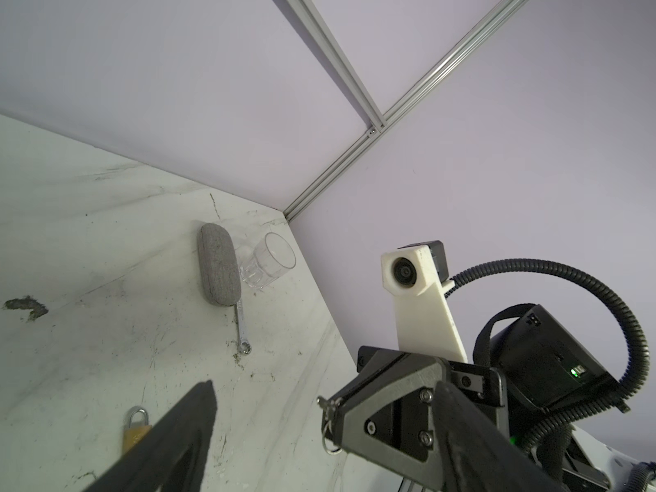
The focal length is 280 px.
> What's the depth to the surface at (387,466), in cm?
approximately 14.6cm
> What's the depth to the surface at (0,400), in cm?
approximately 23.6cm
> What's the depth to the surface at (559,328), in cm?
approximately 20.5cm
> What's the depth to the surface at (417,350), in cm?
approximately 20.2cm
